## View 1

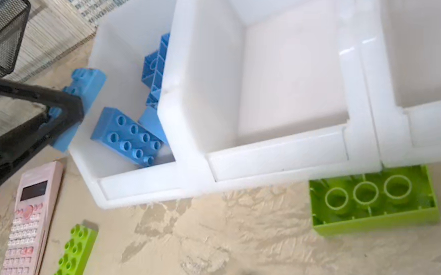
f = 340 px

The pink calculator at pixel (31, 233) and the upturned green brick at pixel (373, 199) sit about 37.5 cm from each other.
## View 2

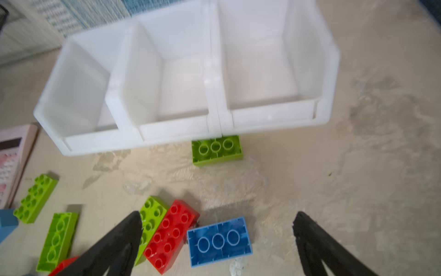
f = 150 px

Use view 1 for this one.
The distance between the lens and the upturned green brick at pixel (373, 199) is 20.3 cm.
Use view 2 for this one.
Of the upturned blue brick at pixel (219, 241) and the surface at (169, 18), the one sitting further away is the surface at (169, 18).
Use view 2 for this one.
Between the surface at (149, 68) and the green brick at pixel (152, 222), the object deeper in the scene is the surface at (149, 68).
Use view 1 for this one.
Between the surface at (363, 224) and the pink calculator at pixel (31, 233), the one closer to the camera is the surface at (363, 224).
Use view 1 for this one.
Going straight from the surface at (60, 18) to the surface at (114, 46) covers 28.0 cm.
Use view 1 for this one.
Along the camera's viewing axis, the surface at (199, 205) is 28.7 cm out.
